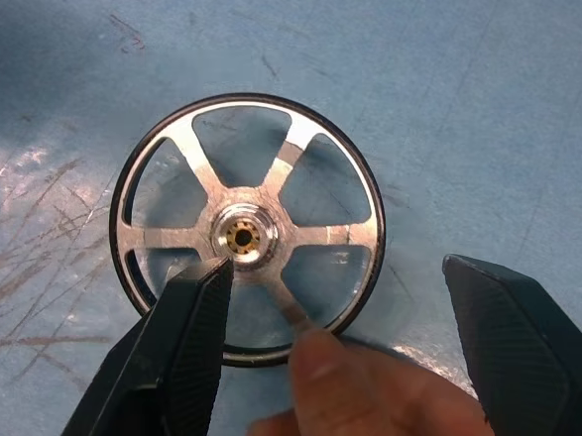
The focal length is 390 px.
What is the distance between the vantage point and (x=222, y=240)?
0.397 feet

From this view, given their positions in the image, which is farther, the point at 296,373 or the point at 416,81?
the point at 416,81

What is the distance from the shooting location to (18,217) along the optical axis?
0.457ft

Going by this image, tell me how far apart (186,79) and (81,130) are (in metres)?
0.044

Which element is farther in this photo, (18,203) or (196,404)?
(18,203)

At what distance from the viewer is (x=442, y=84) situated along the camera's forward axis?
15.6cm

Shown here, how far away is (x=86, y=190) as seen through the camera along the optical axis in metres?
0.142

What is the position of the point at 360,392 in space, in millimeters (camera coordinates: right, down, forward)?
(16, 39, 86)

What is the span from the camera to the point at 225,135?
0.148 metres

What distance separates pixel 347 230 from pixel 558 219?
87mm

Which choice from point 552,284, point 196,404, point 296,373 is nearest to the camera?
point 196,404

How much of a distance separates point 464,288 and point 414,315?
4.8 centimetres

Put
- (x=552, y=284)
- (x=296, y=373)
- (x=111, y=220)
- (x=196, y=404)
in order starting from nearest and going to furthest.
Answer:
(x=196, y=404)
(x=296, y=373)
(x=111, y=220)
(x=552, y=284)

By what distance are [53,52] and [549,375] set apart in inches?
7.26

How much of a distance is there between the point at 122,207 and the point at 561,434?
0.399 feet

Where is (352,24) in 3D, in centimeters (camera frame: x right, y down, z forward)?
(2.5, -7.9, 15.9)

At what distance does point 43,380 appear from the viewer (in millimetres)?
131

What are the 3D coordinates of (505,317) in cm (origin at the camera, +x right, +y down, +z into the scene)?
(4.2, 1.9, 7.5)

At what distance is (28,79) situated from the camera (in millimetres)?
149

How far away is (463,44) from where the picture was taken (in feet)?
0.525

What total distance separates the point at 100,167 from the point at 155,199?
24 millimetres

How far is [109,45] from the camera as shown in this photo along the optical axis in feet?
0.501
